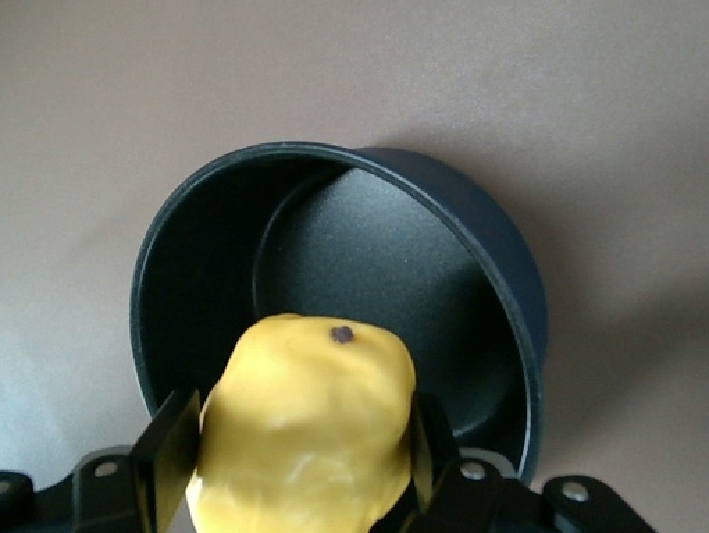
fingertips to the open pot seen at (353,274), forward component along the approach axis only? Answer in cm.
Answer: 10.2 centimeters more.
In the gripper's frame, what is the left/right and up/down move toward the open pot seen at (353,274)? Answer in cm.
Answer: It's 1.6 centimeters to the right and 2.2 centimeters up.
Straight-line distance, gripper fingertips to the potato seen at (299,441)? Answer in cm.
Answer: It's 2.8 centimeters.
